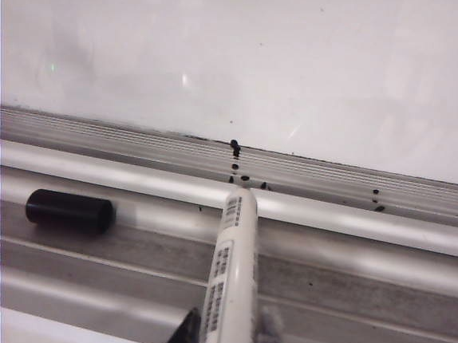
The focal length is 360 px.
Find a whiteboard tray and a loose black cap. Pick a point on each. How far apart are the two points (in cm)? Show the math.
Whiteboard tray: pixel (398, 238), depth ~ 16.1 cm
Loose black cap: pixel (69, 210), depth ~ 15.5 cm
Gap in the image plane ~ 14.3 cm
Depth gap = 16.1 - 15.5 = 0.6 cm
Total distance = sqrt(gap in the image plane**2 + depth gap**2) = sqrt(14.3**2 + 0.6**2) = 14.3 cm
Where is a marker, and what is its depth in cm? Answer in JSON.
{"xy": [228, 287], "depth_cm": 10.4}
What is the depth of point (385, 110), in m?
0.142
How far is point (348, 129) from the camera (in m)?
0.149
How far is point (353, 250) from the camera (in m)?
0.160
